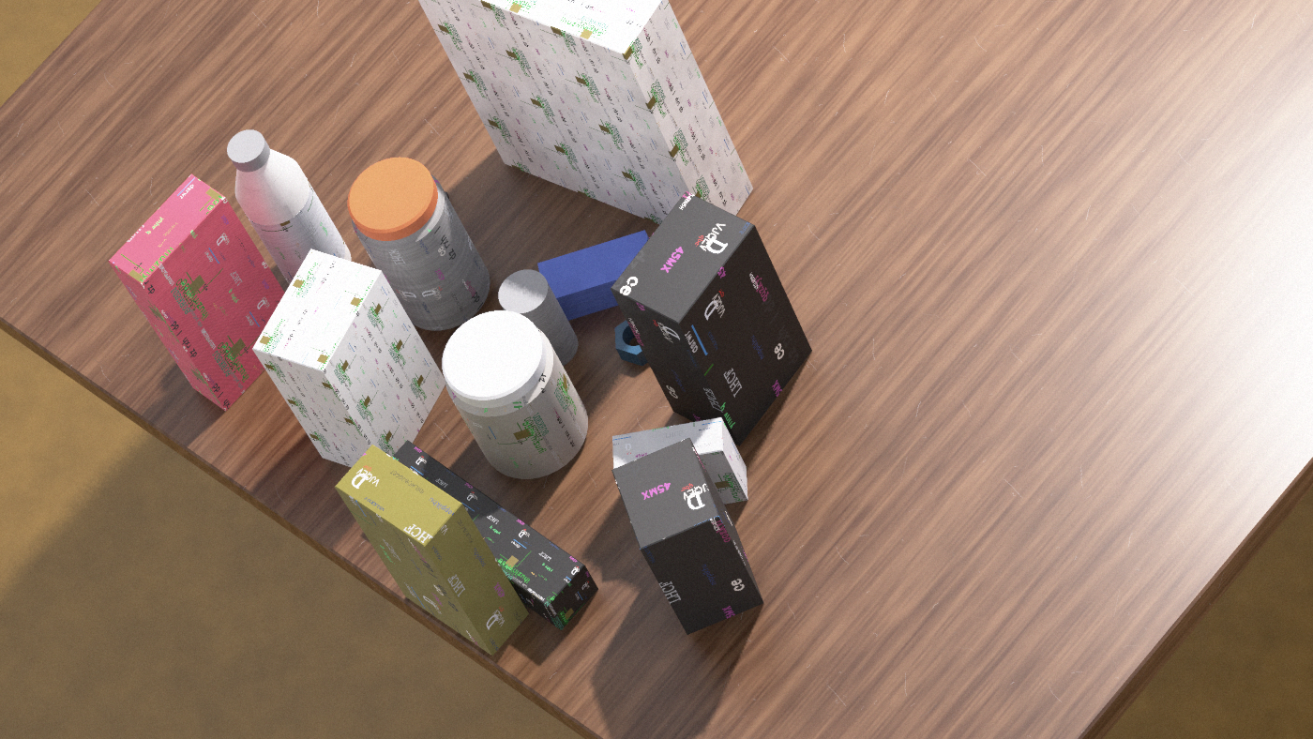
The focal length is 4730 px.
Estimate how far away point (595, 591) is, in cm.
348.5
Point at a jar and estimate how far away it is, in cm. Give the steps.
Pixel: (418, 243)
Endpoints: (376, 266), (460, 220)
Size in pixels = sqrt((460 - 376)^2 + (266 - 220)^2) = 96 px
Actual size ≈ 7.2 cm
Distance = focal length * actual size / size in pixels = 4730 * 7.2 / 96 = 354.8 cm
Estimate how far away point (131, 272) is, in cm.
351.9
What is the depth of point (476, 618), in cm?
344.1
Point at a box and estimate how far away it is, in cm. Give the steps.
Pixel: (202, 289)
Endpoints: (153, 329), (261, 256)
Size in pixels = sqrt((261 - 153)^2 + (329 - 256)^2) = 130 px
Actual size ≈ 9.9 cm
Distance = focal length * actual size / size in pixels = 4730 * 9.9 / 130 = 360.2 cm
